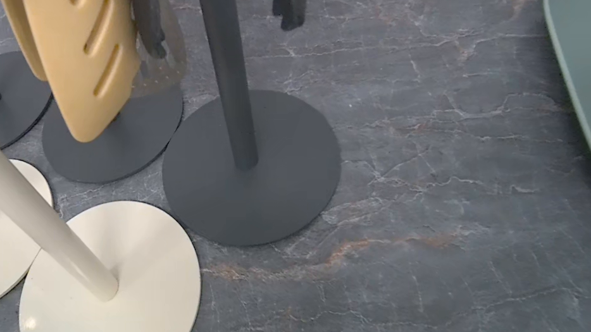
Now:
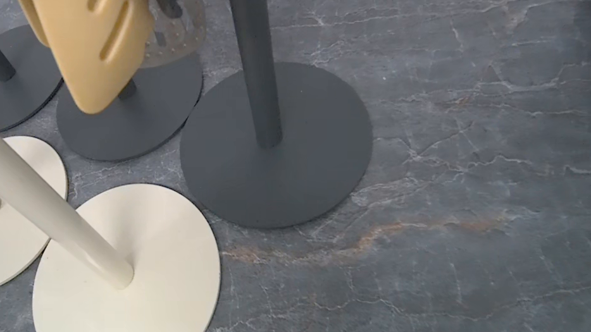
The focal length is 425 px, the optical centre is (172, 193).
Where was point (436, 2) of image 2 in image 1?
[396, 36]
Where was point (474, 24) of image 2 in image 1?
[429, 56]
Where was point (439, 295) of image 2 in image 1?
[403, 305]
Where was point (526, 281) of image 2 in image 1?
[480, 290]
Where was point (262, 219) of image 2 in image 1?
[241, 237]
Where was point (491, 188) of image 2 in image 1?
[447, 206]
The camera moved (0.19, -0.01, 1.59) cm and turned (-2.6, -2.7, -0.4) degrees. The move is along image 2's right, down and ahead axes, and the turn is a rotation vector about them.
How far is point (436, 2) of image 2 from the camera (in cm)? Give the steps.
Same point in image 1: (396, 36)
Lens distortion: small, but non-square pixels can throw off triangulation
Depth ~ 34.0 cm
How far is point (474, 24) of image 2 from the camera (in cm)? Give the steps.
Same point in image 1: (429, 56)
Lens distortion: small, but non-square pixels can throw off triangulation
Depth ~ 32.1 cm
